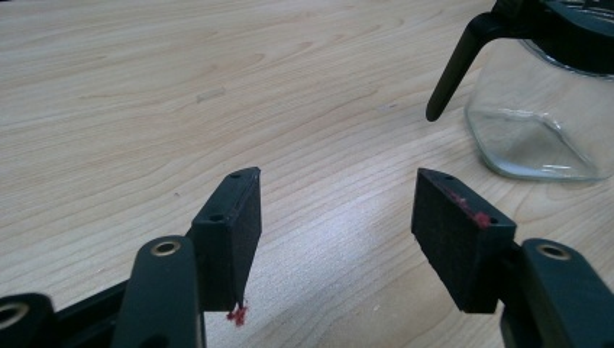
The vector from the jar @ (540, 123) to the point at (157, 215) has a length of 0.245m.
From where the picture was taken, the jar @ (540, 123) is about 0.211m away.
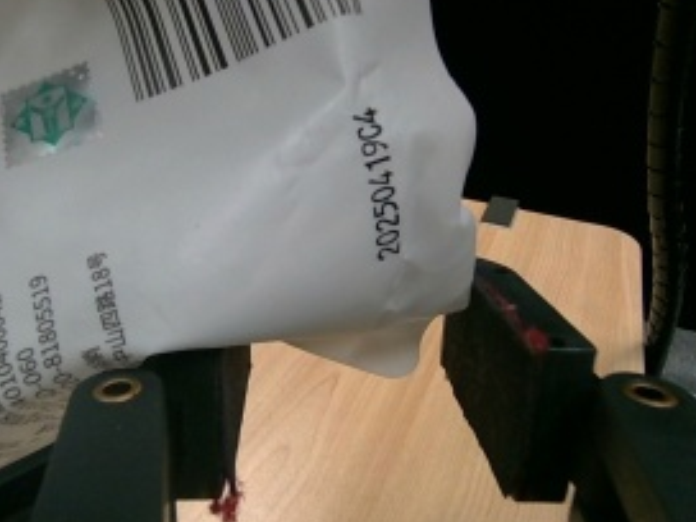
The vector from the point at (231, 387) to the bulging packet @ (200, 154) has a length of 0.032m.
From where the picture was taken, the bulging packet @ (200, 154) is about 0.071m away.
